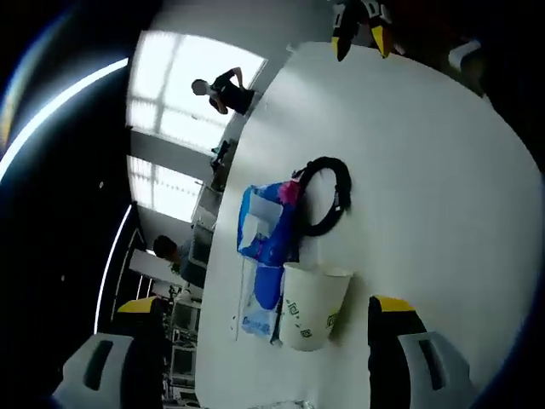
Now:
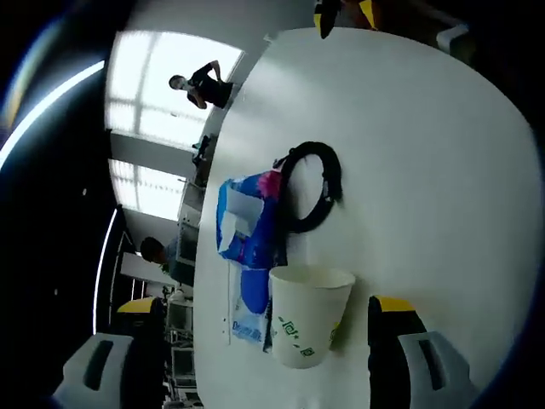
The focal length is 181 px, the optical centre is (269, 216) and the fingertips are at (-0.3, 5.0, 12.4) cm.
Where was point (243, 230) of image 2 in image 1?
[262, 231]
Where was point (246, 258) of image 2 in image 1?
[263, 257]
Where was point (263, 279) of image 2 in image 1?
[277, 277]
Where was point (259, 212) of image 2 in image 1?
[278, 216]
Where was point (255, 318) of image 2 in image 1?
[265, 313]
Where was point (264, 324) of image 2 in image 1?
[274, 318]
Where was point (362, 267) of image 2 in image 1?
[365, 268]
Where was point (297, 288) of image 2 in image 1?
[303, 273]
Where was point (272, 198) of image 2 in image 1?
[289, 205]
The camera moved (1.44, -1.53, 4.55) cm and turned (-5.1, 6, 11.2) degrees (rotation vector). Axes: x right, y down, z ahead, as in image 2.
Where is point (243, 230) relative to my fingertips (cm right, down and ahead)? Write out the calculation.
Same point in image 1: (262, 231)
Lens distortion: small
Without the rotation = (262, 231) rotated by (5.1, -6, -11.2) degrees = (245, 218)
Disparity in y = 218 - 230 = -12 px
Pixels from centre = 218 - 216 = 2 px
Depth = (focal length × move down - pixels from centre × move ahead) / disparity = (181 × (-1.53) - 2 × 4.55) / (-12) = (-276.93 - 9.1) / (-12) = -286.03 / (-12) = 23.8 cm
Right of the camera = (x - centre x) × depth / focal length = (243 - 269) × 23.8 / 181 = -3.4 cm
Down from the camera = (y - centre y) × depth / focal length = (230 - 216) × 23.8 / 181 = 1.8 cm
From the fingertips = (right, down, depth) - fingertips = (-3.4, 1.8, 23.8) - (-0.3, 5.0, 12.4) = (-3.1, -3.2, 11.4) cm
Between the fingers? no
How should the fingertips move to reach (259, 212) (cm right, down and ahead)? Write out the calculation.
Same point in image 1: (278, 216)
Lens distortion: too large to triangulate
Depth by eye ≈ 23.9 cm
Right of the camera = (x - centre x) × depth / focal length = (259 - 269) × 23.9 / 181 = -1.3 cm
Down from the camera = (y - centre y) × depth / focal length = (212 - 216) × 23.9 / 181 = -0.5 cm
From the fingertips = (right, down, depth) - fingertips = (-1.3, -0.5, 23.9) - (-0.3, 5.0, 12.4) = (-1.0, -5.5, 11.5) cm
Between the fingers? no
